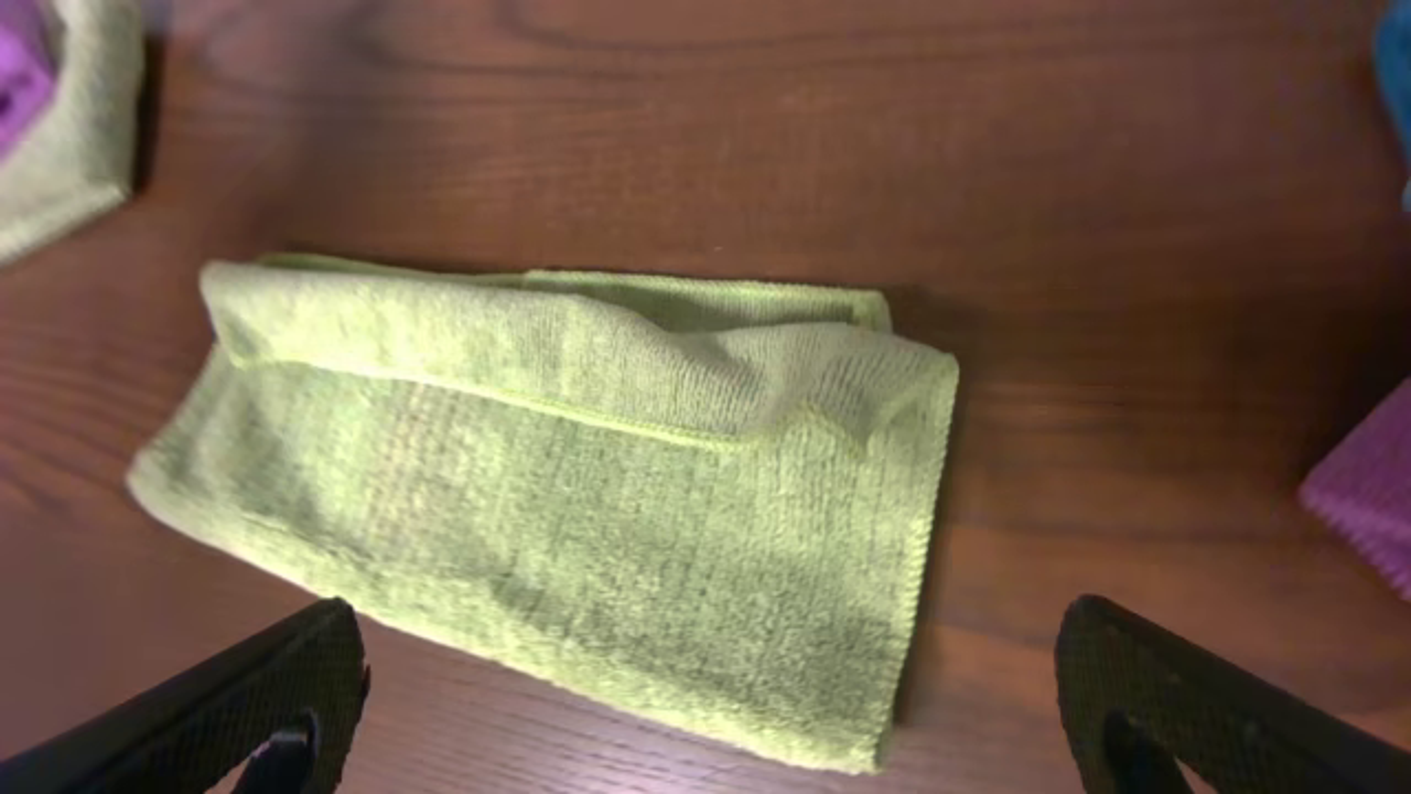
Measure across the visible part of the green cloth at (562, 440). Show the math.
True size ≈ 13.3 cm
Edges: (492, 658), (615, 276)
Apparent size = sqrt((615 - 492)^2 + (658 - 276)^2) = 401 px
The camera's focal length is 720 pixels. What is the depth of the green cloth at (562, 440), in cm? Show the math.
Depth = focal length * true size / apparent size = 720 * 13.3 / 401 = 23.9 cm
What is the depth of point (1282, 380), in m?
0.177
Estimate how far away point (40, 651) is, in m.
0.318
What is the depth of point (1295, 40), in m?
0.194
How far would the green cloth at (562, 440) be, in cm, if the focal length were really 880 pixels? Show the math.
Depth = focal length * true size / apparent size = 880 * 13.3 / 401 = 29.2 cm
